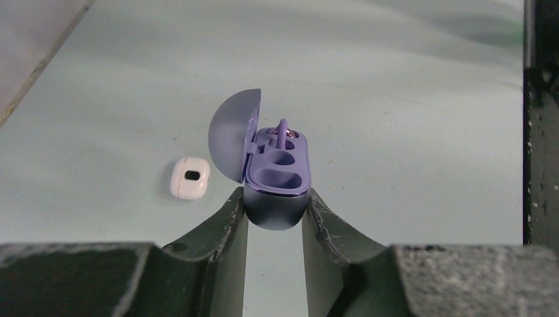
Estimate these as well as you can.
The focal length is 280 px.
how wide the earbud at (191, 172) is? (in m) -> 0.044 m
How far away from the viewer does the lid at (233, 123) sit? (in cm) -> The lid at (233, 123) sits about 11.3 cm away.
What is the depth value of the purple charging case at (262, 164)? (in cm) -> Estimated at 11.8 cm.
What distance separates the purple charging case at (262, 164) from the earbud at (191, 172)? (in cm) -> Roughly 25.4 cm.
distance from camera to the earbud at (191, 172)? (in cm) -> The earbud at (191, 172) sits about 35.0 cm away.
